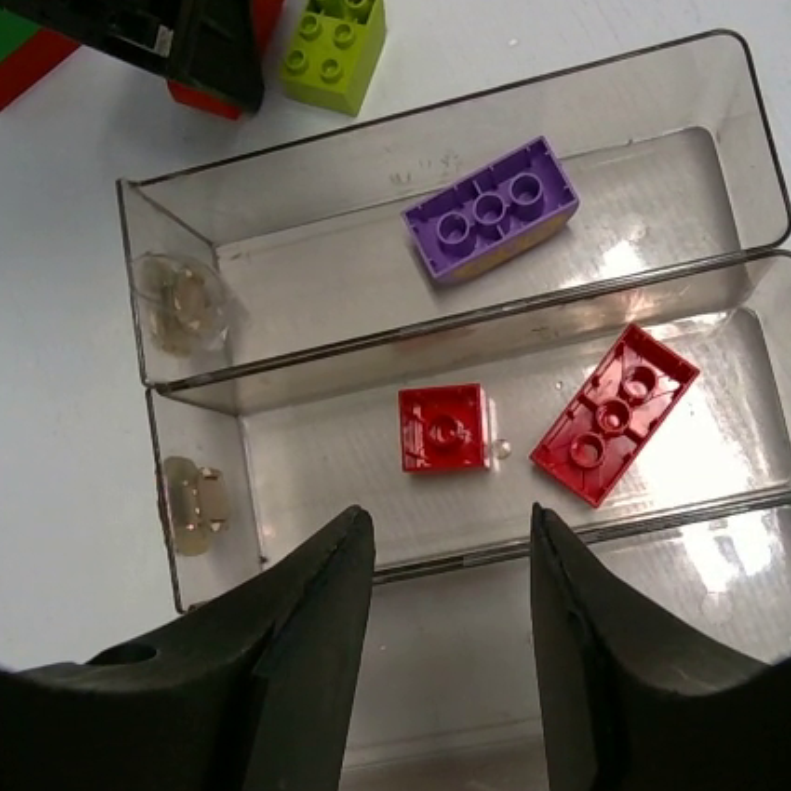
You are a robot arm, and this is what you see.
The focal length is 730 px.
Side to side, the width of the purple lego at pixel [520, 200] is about 37 mm.
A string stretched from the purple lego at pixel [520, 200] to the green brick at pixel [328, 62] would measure 101 mm.
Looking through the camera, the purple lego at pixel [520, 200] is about 296 mm away.
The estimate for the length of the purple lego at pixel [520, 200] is 65 mm.
